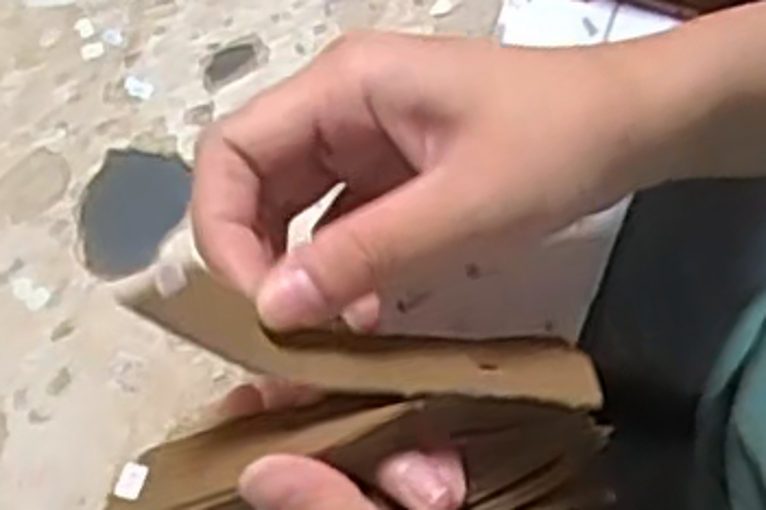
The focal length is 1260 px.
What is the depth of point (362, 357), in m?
0.288
